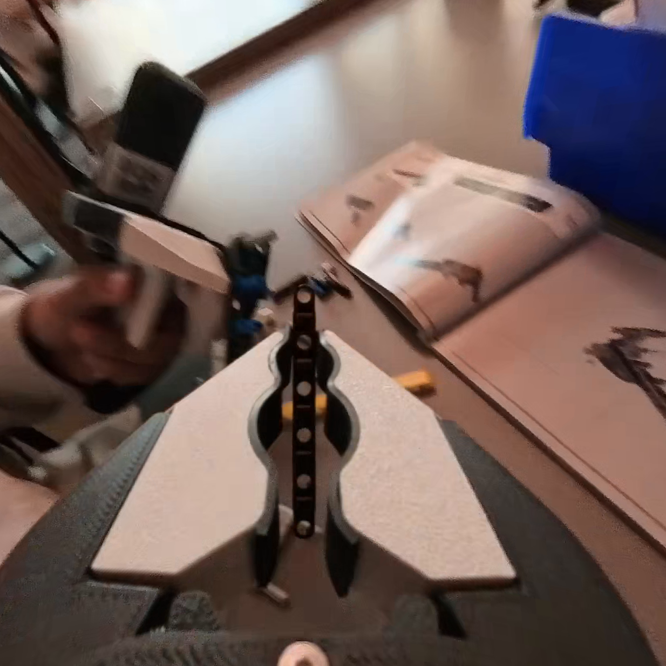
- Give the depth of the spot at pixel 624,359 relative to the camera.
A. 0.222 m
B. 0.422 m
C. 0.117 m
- A
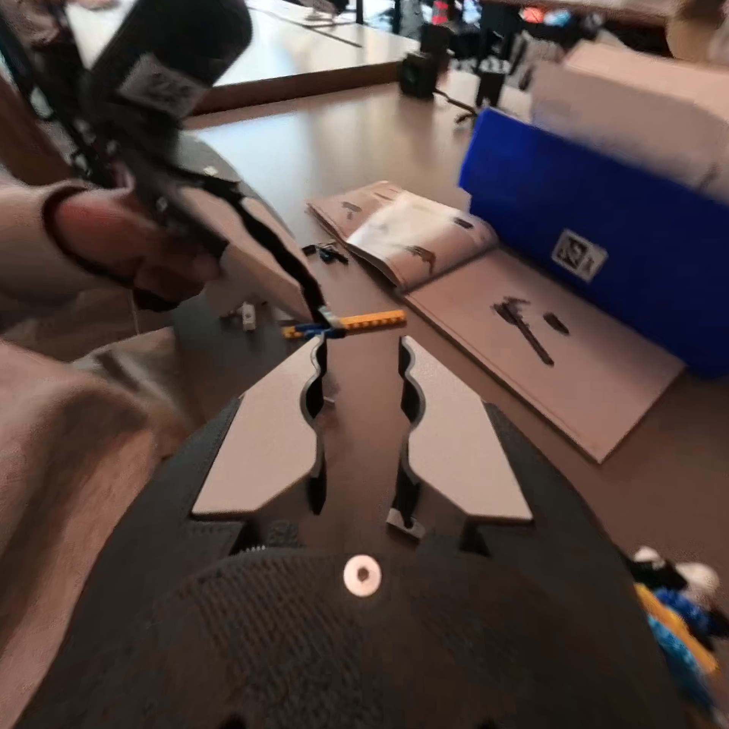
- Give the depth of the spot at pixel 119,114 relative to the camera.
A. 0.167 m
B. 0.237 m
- A
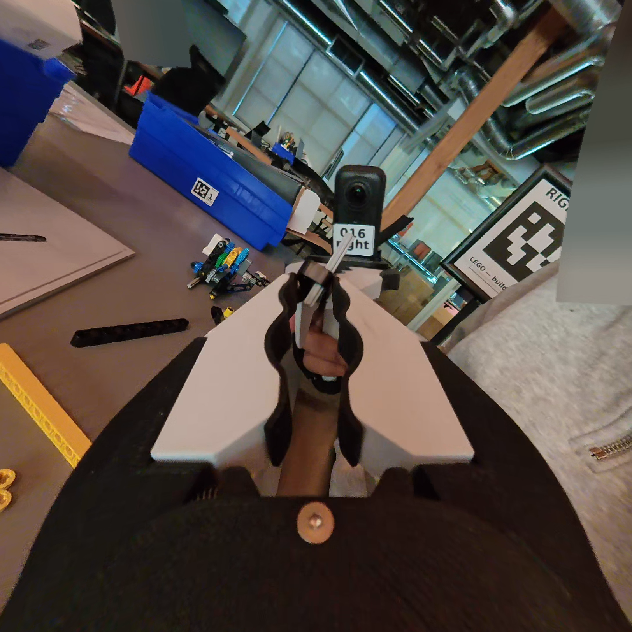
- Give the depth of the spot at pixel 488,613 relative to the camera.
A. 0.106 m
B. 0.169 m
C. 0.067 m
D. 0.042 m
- D
